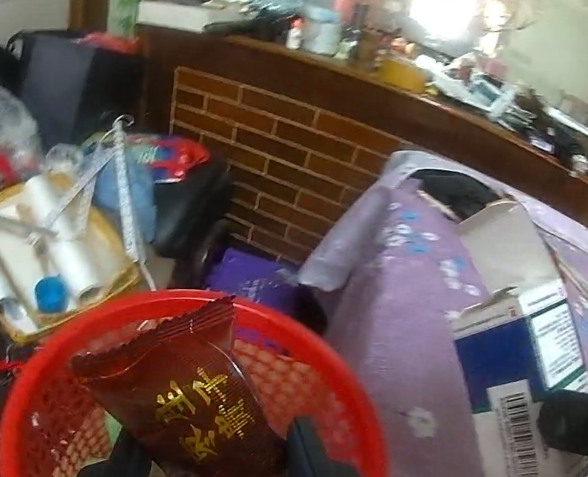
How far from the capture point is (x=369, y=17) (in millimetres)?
955

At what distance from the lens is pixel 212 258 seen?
1071mm

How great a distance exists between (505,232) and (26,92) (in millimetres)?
1008

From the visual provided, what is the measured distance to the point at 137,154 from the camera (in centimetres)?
93.3

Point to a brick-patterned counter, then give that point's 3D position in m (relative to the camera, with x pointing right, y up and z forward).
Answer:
(293, 149), at (0.002, 0.212, 1.016)

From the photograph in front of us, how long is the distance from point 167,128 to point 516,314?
1128mm

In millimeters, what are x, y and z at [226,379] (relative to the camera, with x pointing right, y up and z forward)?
(-17, -36, 103)

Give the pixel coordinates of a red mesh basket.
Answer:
[335, 366]

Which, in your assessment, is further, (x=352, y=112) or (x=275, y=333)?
(x=352, y=112)

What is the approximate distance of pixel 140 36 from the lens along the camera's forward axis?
101.3cm

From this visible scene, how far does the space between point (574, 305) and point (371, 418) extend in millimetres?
445

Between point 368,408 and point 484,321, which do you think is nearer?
point 484,321

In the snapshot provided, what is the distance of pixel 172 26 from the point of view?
92.3 centimetres

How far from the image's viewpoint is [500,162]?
2.875 feet

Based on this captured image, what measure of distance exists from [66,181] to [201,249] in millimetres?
357

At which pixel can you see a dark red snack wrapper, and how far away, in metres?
(184, 401), 0.096 metres

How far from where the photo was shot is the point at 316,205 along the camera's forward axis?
106.2 cm

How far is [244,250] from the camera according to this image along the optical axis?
3.927 feet

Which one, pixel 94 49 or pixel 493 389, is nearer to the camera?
pixel 493 389

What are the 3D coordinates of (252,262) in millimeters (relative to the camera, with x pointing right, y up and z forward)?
(-111, -64, 1156)
